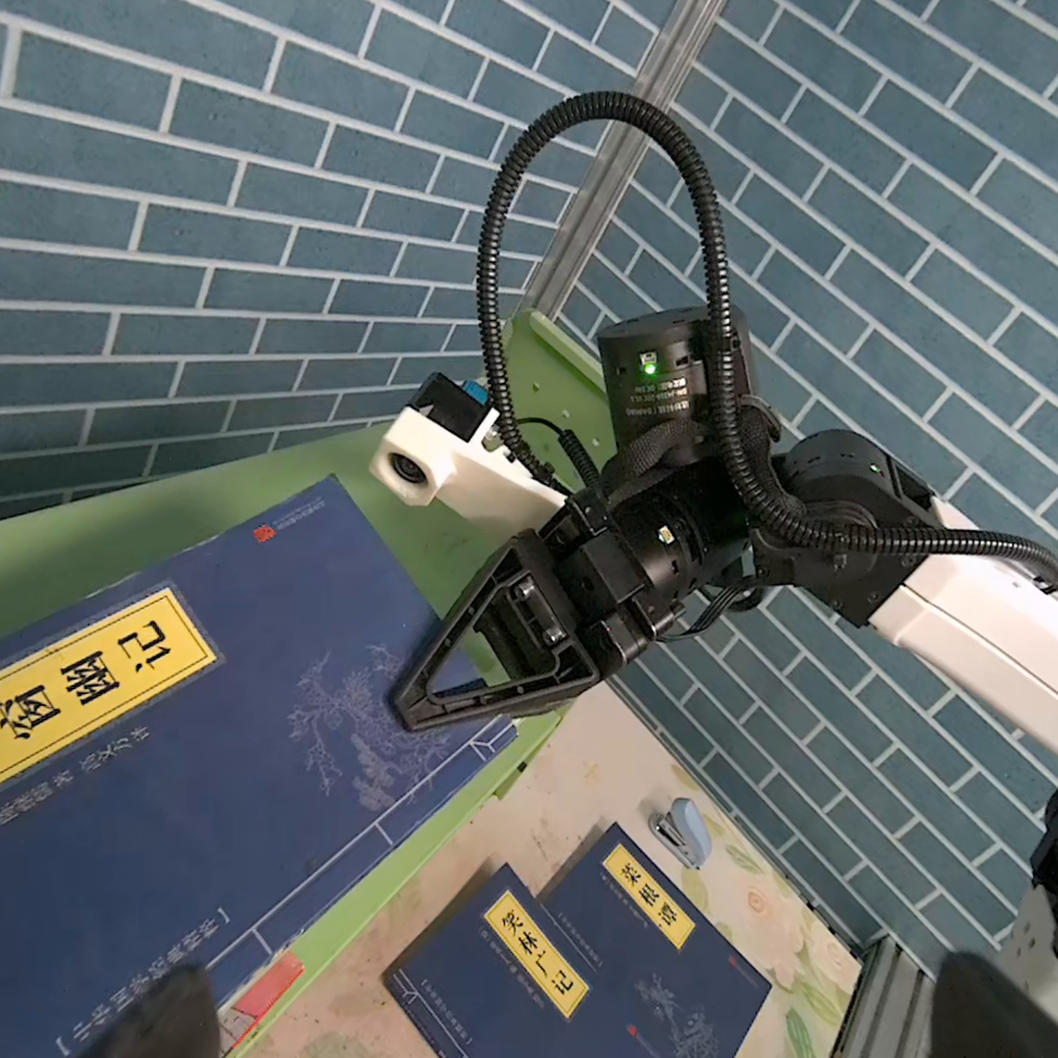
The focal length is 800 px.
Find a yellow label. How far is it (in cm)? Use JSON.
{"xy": [17, 717], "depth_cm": 24.5}
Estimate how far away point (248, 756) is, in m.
0.27
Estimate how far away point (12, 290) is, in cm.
51.6
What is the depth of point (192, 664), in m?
0.28
